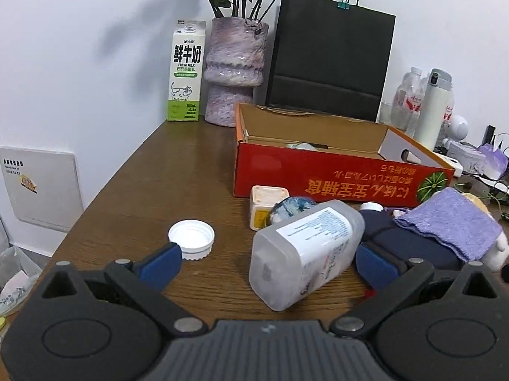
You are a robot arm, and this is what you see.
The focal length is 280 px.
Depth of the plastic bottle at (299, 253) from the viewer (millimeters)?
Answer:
164 mm
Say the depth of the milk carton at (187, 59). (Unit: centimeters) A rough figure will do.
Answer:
53 cm
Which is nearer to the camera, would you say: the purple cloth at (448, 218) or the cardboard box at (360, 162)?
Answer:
the purple cloth
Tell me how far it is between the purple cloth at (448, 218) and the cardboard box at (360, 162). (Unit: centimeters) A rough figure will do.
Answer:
13 cm
